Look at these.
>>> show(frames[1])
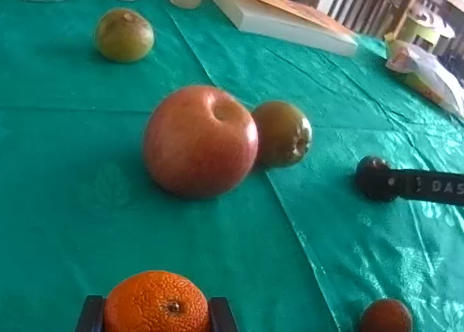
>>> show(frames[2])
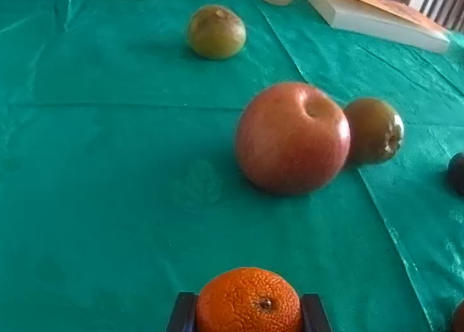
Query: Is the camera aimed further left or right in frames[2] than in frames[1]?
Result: Left
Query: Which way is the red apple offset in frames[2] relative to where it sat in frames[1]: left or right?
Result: Right
